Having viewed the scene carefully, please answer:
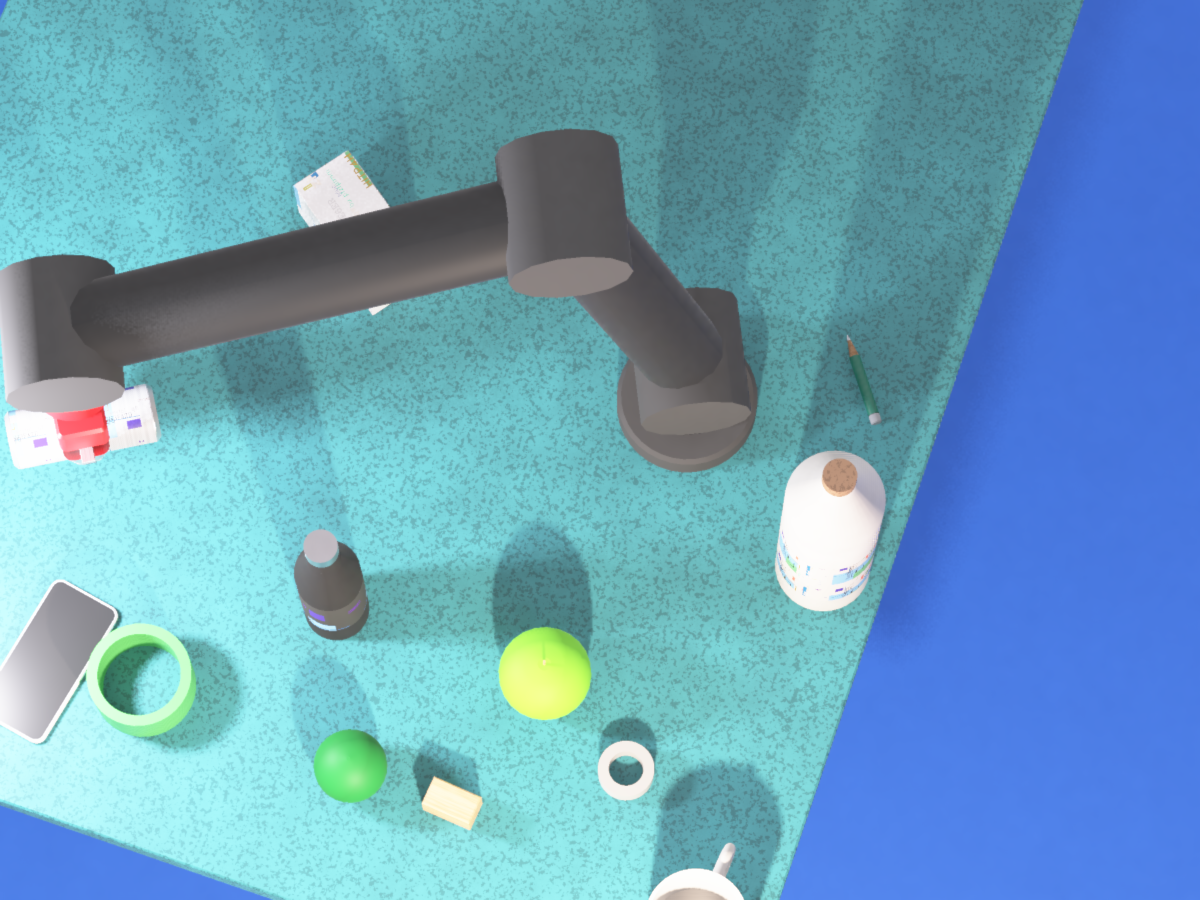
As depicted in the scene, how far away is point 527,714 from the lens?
387.2 cm

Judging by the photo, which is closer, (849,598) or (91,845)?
(849,598)

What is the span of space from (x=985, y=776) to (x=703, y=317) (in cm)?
121.8

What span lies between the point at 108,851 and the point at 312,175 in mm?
1116

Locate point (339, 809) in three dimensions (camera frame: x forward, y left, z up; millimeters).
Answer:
(3892, 237, -327)

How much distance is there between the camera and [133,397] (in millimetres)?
3824

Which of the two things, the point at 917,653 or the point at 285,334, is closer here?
the point at 285,334

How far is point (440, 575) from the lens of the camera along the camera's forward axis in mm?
3951

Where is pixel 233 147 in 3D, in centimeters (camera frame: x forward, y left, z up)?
(406.6, 34.9, 28.8)

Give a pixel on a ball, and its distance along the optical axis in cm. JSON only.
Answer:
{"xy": [350, 766], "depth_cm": 383.5}

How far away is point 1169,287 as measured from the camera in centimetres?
496.9

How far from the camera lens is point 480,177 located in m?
4.057

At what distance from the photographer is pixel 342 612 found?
3839 mm

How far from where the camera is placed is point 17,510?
396.9 cm

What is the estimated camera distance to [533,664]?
3849 mm

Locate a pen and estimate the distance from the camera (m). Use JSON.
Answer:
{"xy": [863, 384], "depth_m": 3.989}

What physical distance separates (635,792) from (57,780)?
0.528 m

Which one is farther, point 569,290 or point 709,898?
point 709,898

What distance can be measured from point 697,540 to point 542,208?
657mm
